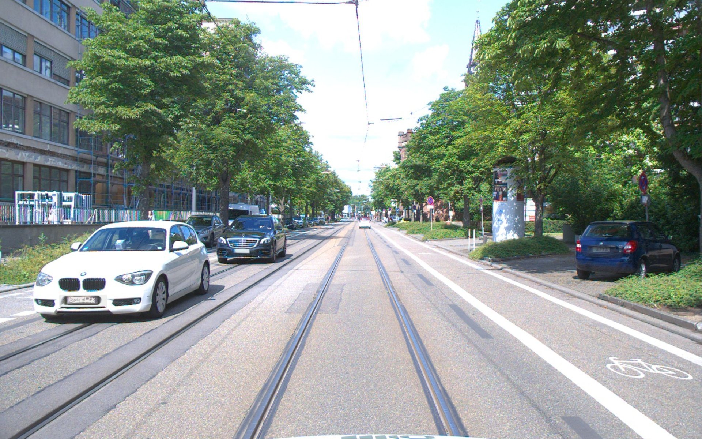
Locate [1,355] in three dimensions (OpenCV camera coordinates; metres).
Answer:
(-3.92, 1.47, 6.52)

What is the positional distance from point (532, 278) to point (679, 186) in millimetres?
8697

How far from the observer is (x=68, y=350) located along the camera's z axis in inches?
263

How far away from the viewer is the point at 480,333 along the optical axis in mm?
7870

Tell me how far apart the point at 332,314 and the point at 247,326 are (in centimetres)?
154

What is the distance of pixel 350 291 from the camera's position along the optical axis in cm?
1215

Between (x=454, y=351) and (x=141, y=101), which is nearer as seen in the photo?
(x=454, y=351)

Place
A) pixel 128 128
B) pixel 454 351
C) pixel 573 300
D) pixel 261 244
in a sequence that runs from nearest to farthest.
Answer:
pixel 454 351, pixel 573 300, pixel 261 244, pixel 128 128

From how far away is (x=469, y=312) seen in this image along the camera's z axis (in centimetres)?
976

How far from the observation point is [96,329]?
8.07 metres

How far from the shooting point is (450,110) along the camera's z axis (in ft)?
148

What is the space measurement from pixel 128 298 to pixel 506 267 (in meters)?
13.2

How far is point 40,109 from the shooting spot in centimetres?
4074

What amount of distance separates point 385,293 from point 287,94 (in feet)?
81.3

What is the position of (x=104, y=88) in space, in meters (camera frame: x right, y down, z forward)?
(-8.93, -4.29, 20.89)

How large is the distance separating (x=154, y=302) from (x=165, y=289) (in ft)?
1.27

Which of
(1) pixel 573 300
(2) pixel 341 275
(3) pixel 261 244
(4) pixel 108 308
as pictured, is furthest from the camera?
(3) pixel 261 244

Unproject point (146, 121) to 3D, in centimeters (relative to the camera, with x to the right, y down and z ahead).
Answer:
(-777, -332, 2175)

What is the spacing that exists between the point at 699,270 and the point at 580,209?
64.8 feet

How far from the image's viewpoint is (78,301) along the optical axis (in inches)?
331

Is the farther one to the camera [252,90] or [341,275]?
[252,90]

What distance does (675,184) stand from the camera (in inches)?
832

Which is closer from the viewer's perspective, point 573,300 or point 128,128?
point 573,300
